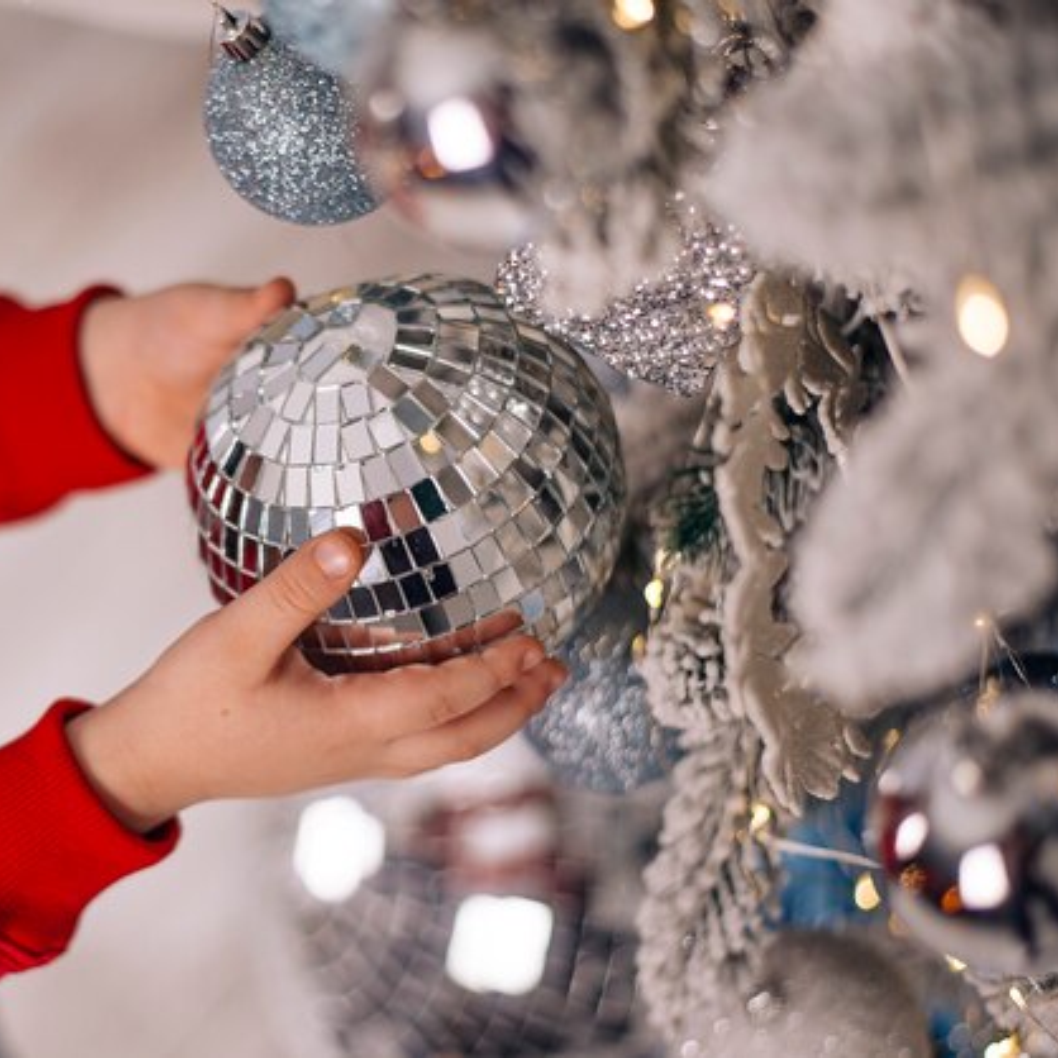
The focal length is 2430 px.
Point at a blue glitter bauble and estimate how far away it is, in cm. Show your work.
Pixel: (287, 137)
Edges: (224, 54), (345, 218)
Apparent span = √((345 - 224)² + (218 - 54)²) = 204 px
Physical span ≈ 6.0 cm
Depth = focal length × physical span / apparent span = 2430 × 6.0 / 204 = 71.5 cm
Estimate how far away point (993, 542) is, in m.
0.488
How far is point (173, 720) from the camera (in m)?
0.754
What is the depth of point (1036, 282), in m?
0.483
